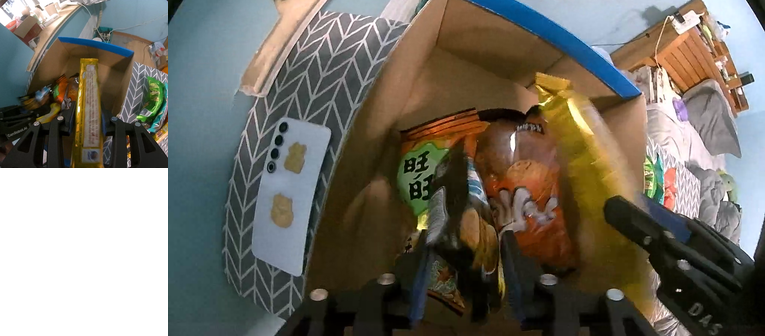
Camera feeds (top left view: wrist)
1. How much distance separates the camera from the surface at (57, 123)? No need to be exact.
7 centimetres.
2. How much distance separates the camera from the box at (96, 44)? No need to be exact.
17 centimetres.
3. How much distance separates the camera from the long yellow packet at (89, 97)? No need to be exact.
10 centimetres.
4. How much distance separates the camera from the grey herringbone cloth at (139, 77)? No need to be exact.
22 centimetres.
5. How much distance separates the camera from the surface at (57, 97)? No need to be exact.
21 centimetres.
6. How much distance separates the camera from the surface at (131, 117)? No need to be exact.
20 centimetres.
